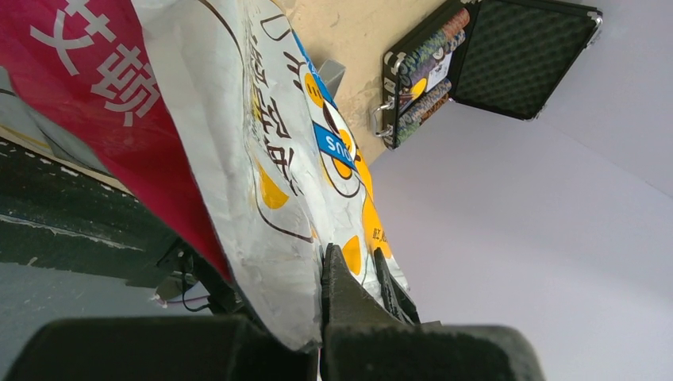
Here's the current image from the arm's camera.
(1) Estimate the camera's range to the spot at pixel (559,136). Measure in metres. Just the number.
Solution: 0.838
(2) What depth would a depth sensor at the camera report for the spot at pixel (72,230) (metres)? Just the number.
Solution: 0.362
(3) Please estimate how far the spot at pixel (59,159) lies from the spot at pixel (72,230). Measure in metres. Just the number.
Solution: 0.094
